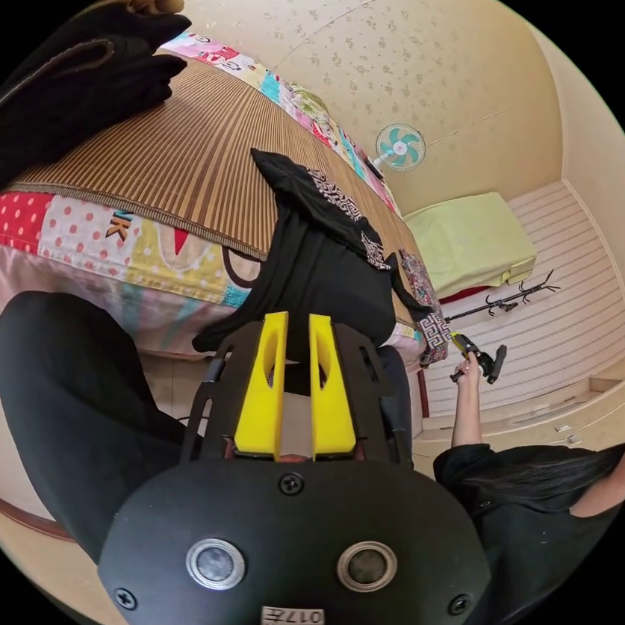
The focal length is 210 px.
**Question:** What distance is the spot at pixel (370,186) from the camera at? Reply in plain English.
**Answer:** 43.8 inches, roughly.

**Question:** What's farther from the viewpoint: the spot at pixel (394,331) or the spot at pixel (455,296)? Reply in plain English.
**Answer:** The spot at pixel (455,296) is deeper.

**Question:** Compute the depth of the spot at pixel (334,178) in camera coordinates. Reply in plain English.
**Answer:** The camera is 27.3 inches from the spot at pixel (334,178).

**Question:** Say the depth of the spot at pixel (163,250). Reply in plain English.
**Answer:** About 7.9 inches from the camera.

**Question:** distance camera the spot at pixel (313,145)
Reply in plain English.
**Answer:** It's 27.2 inches away.

